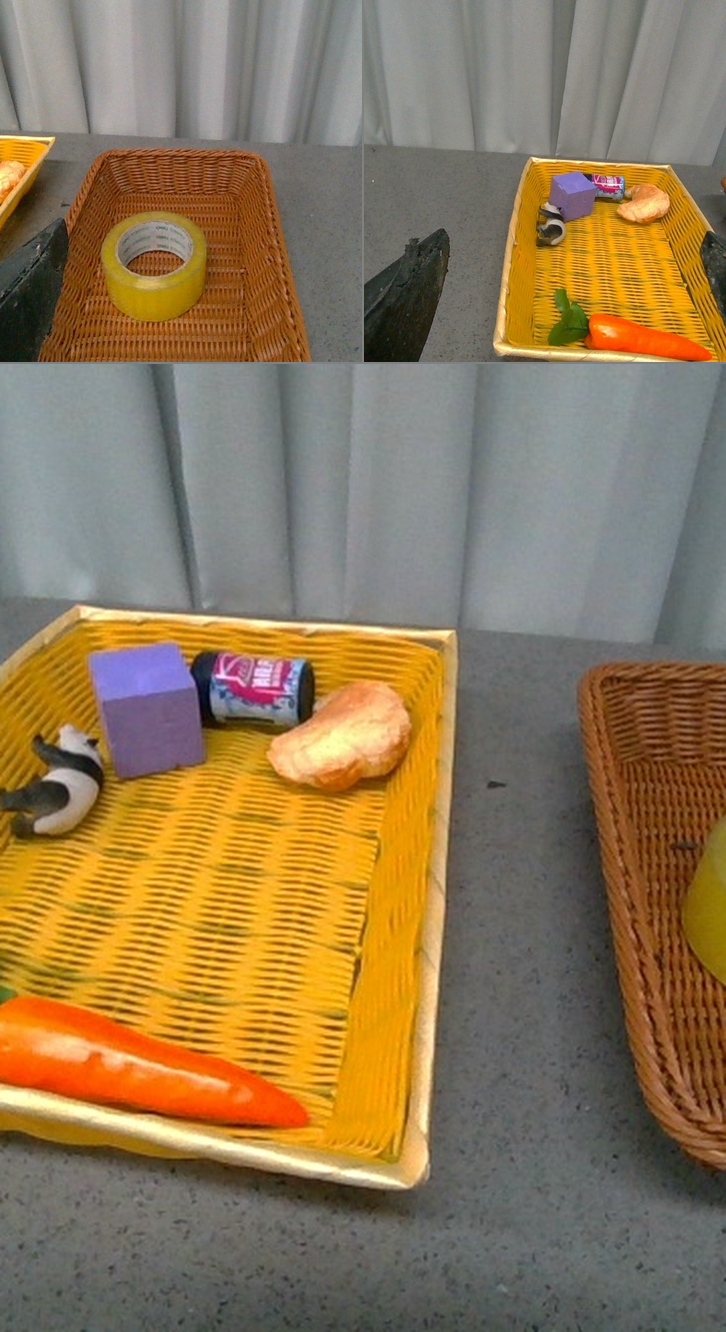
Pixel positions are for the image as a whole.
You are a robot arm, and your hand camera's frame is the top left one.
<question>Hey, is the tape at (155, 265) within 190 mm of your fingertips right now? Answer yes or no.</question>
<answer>No.</answer>
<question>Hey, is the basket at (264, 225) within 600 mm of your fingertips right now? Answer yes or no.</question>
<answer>Yes.</answer>
